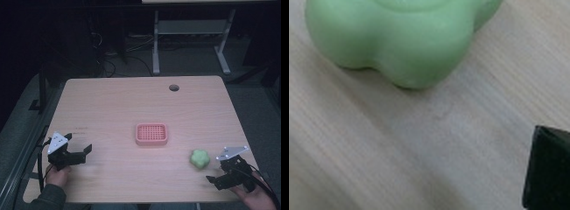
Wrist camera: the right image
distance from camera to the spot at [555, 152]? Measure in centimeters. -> 9.1cm from the camera.
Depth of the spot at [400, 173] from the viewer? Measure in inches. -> Looks like 5.1in.
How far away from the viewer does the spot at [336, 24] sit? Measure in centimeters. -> Maybe 10.6cm.
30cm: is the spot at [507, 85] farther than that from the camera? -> no
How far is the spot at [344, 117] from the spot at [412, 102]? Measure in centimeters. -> That's roughly 2.5cm.
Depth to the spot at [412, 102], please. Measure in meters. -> It's 0.138m away.
